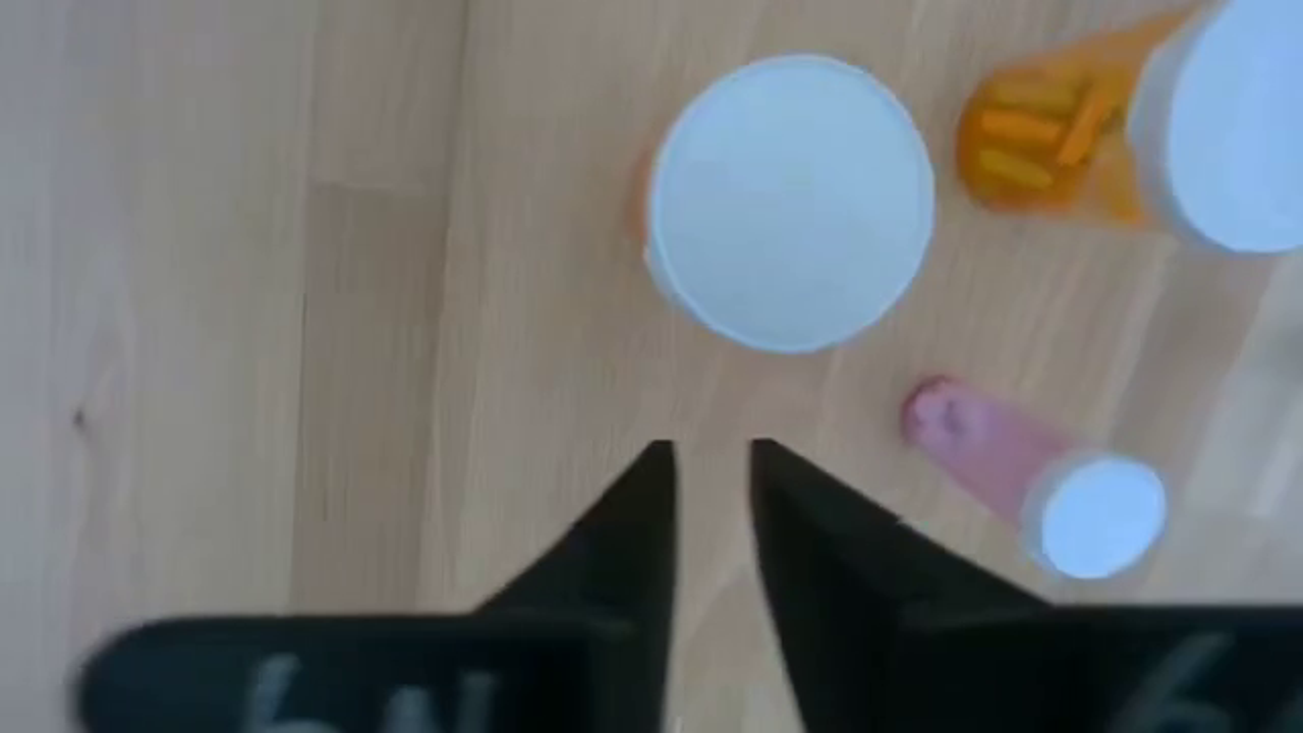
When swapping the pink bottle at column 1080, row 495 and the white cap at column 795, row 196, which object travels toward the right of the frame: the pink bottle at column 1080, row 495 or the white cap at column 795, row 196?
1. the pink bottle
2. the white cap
2
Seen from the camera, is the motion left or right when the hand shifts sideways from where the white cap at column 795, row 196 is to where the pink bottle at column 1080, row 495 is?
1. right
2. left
1
